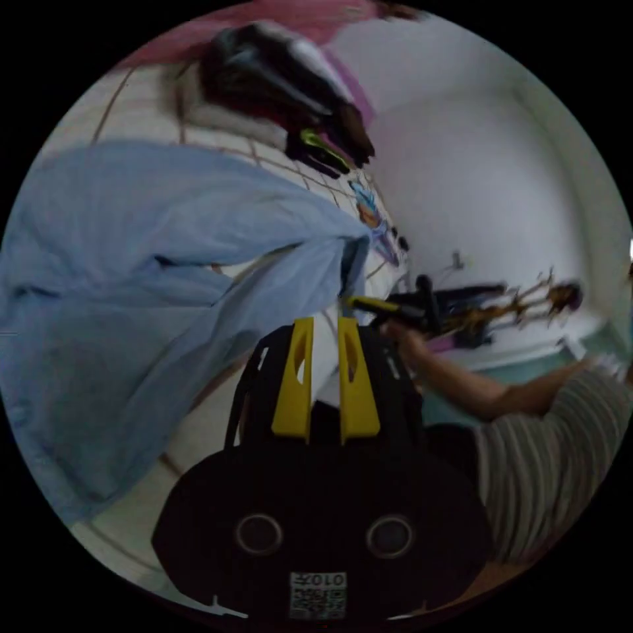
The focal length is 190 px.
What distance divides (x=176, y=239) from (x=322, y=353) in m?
0.357

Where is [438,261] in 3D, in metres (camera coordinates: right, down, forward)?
(1.240, -0.641, 1.630)

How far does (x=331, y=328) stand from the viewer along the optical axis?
0.464 metres

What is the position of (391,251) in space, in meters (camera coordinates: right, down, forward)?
(0.494, -0.489, 1.155)

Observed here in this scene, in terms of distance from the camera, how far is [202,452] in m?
0.177

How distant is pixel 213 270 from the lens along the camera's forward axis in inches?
9.75

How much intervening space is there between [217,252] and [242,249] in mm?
49

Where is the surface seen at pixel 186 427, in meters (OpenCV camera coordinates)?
(-0.168, 0.131, 0.174)

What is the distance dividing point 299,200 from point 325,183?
1.080ft

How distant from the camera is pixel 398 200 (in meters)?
1.565

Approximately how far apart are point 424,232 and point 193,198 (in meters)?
2.006

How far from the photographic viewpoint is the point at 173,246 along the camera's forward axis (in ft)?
0.645

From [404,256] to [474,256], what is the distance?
78.5 cm

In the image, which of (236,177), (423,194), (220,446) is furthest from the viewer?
(423,194)

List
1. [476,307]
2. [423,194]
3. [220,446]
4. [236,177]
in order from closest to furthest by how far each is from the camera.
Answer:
[220,446], [236,177], [476,307], [423,194]

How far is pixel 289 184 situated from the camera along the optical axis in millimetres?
429

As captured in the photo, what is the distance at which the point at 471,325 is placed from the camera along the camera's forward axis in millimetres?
1105

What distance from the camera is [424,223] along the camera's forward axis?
5.047 ft

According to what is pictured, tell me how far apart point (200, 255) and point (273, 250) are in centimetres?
15.4

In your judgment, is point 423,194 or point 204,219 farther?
point 423,194

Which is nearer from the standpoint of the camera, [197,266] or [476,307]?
[197,266]

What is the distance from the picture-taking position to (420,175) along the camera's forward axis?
1324 mm
